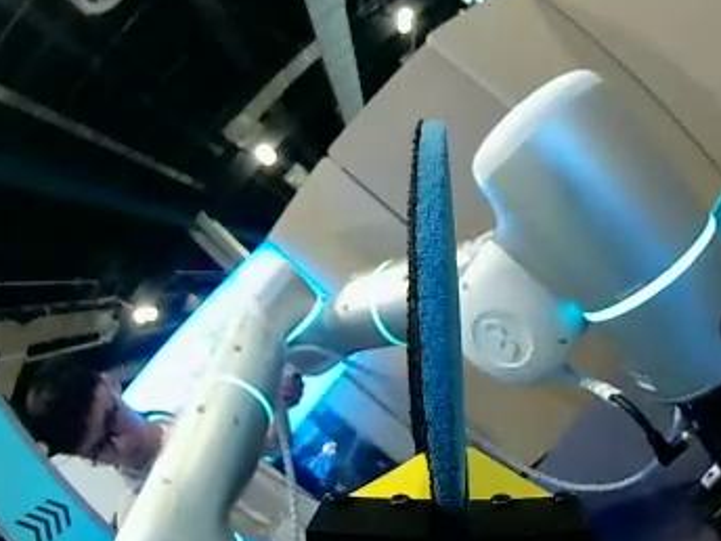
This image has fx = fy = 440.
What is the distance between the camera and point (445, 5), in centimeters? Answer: About 511.7 cm from the camera.
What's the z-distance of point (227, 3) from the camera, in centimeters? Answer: Around 405.0 cm.
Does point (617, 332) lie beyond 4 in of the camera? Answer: Yep
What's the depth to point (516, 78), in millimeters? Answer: About 1740 mm.
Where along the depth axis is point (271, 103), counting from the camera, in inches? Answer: About 222.0 in from the camera.
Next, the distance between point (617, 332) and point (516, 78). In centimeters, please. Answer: Close to 185.2 cm.
